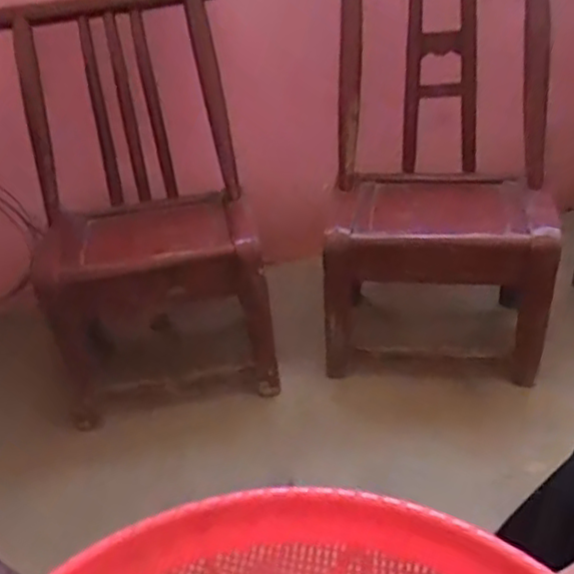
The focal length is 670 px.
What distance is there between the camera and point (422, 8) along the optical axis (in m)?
1.166

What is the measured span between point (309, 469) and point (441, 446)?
0.217m

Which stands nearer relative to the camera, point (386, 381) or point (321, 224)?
point (386, 381)

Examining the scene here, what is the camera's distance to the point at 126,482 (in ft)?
3.410

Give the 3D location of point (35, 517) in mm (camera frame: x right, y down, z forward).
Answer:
(-383, 351, 1014)

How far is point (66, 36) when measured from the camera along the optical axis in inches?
45.05

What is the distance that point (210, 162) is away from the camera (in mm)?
1264

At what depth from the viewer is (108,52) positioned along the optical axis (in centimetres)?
117.5

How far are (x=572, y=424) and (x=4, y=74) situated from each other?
1.090 m

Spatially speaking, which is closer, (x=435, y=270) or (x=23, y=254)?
(x=435, y=270)

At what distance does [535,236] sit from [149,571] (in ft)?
2.592

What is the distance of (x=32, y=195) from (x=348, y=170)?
0.564 m

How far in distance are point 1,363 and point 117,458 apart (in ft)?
1.176

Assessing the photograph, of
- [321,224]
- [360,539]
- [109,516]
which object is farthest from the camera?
[321,224]

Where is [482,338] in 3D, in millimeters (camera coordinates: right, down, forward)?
(390, 102, 1348)

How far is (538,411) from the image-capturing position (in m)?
1.089

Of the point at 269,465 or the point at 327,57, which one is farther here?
the point at 327,57

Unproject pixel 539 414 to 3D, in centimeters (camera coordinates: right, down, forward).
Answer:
(40.7, 20.5, 108.4)

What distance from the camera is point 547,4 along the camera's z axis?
1.169m

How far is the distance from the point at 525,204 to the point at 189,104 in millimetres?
608

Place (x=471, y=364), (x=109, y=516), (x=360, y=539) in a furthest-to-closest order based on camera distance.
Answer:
(x=471, y=364), (x=109, y=516), (x=360, y=539)

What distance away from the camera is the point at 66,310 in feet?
3.495

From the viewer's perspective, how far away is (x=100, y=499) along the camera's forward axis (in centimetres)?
103.0
